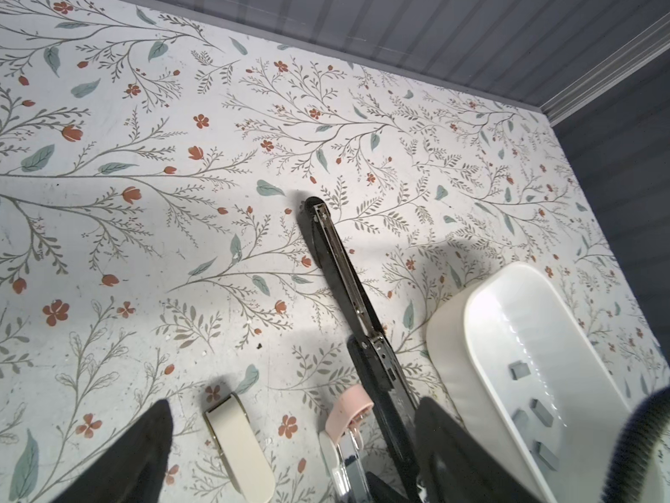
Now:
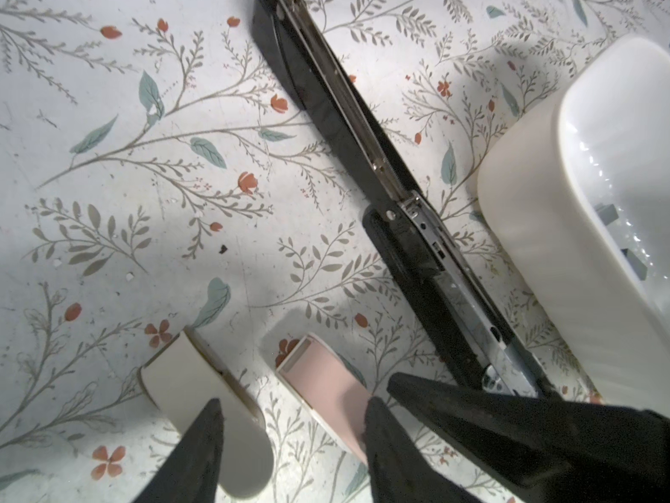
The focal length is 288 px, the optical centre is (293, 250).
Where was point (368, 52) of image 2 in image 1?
[364, 236]
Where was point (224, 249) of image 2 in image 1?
[260, 346]
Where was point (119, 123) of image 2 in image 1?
[216, 261]
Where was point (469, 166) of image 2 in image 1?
[423, 318]
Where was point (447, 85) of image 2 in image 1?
[412, 262]
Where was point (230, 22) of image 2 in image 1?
[286, 211]
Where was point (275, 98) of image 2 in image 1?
[304, 257]
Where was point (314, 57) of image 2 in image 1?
[331, 245]
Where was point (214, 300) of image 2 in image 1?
[248, 378]
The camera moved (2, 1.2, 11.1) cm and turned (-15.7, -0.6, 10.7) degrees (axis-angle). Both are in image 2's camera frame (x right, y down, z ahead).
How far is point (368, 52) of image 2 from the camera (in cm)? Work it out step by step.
Match in image 1: (364, 236)
Lens distortion: small, but non-square pixels can throw off triangulation
Depth by eye ~ 20.7 cm
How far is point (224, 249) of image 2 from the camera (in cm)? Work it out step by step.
Match in image 1: (260, 346)
Lens distortion: small
Without the rotation = (260, 346) rotated by (15.7, 0.6, -10.7) degrees = (275, 268)
Shift in x = 275 - 224 = 51 px
Pixels from centre = 275 - 293 = -18 px
Depth = (focal length * move right - pixels from centre * move ahead) / shift = (288 * 2 - (-18) * 11.1) / 51 = (576 - (-199.8)) / 51 = 775.8 / 51 = 15.2 cm
